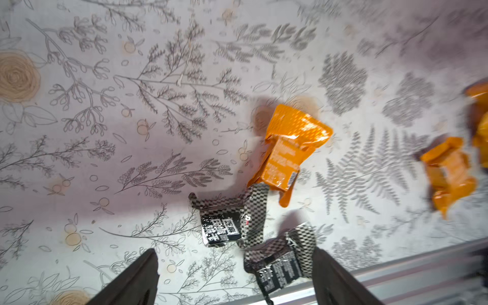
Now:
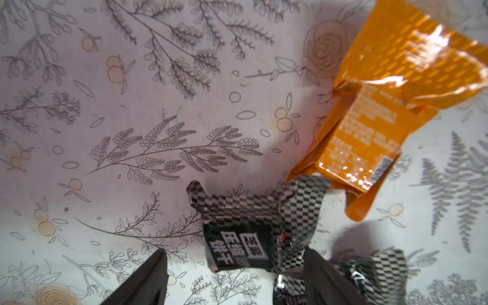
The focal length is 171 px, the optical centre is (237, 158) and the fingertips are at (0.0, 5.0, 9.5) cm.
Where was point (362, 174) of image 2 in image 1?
[284, 181]
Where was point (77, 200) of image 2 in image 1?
[103, 213]
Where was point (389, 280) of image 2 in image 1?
[306, 241]
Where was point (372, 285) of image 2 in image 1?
[299, 246]
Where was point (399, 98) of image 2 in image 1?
[297, 143]
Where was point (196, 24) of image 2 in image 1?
[193, 104]
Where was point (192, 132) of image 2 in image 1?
[190, 162]
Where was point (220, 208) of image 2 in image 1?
[209, 206]
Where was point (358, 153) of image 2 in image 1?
[280, 170]
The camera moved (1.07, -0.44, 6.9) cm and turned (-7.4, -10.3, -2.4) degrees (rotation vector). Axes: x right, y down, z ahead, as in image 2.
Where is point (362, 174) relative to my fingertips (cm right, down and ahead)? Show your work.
Same point in image 1: (284, 181)
Lens distortion: small
With the camera's turn undone = (284, 181) rotated by (7.4, 10.3, 2.4) degrees = (318, 162)
Parallax in x = 318 − 362 = -44 px
Pixels from centre = 318 − 237 = 81 px
Depth = (focal length × move right − pixels from centre × move ahead) ÷ parallax = (171 × 1.07 − 81 × 6.9) ÷ (-44) = (182.97 − 558.9) ÷ (-44) = -375.93 ÷ (-44) = 8.5 cm
Right of the camera = (x − centre x) × depth ÷ focal length = (362 − 237) × 8.5 ÷ 171 = 6.2 cm
Down from the camera = (y − centre y) × depth ÷ focal length = (174 − 158) × 8.5 ÷ 171 = 0.8 cm
Offset = (right, down, depth) − fingertips = (6.2, 0.8, 8.5) − (0.0, 5.0, 9.5) = (6.2, -4.2, -1.0) cm
Between the fingers? no
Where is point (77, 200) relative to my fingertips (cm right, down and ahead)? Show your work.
Same point in image 1: (103, 213)
Lens distortion: small
With the camera's turn undone = (103, 213) rotated by (7.4, 10.3, 2.4) degrees = (148, 181)
Parallax in x = 148 − 77 = 71 px
Pixels from centre = 148 − 237 = -89 px
Depth = (focal length × move right − pixels from centre × move ahead) ÷ parallax = (171 × 1.07 − (-89) × 6.9) ÷ 71 = (182.97 − (-614.1)) ÷ 71 = 797.07 ÷ 71 = 11.2 cm
Right of the camera ≈ -10.5 cm
Down from the camera ≈ 2.6 cm
Offset = (right, down, depth) − fingertips = (-10.5, 2.6, 11.2) − (0.0, 5.0, 9.5) = (-10.5, -2.4, 1.7) cm
Between the fingers? no
